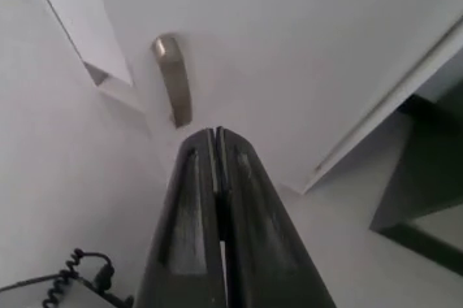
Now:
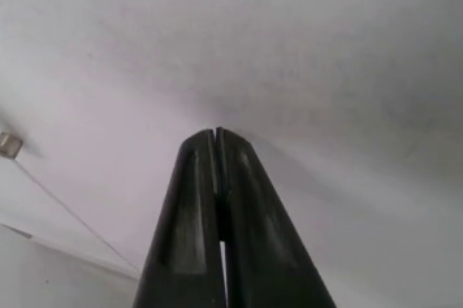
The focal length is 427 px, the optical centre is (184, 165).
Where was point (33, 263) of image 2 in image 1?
[98, 99]
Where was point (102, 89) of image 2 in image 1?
out of view
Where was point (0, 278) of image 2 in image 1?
[70, 107]
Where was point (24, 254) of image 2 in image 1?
[91, 91]
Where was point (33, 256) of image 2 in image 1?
[99, 94]
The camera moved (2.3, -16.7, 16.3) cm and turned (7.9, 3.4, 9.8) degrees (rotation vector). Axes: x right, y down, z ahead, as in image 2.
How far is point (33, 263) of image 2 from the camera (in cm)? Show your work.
Match in image 1: (98, 99)
Lens distortion: small
Without the rotation = (98, 99) rotated by (-7.9, -3.4, -9.8) degrees = (67, 175)
Disparity in y = 175 - 263 = -88 px
Pixels from centre = 175 - 165 = 10 px
Depth = (focal length · move down - pixels from centre · move ahead) / disparity = (427 · (-16.7) - 10 · 16.3) / (-88) = (-7130.9 - 163) / (-88) = -7293.9 / (-88) = 82.9 cm
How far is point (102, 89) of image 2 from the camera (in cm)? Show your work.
Match in image 1: out of view, so can't triangulate
Estimated depth ≈ 17.2 cm
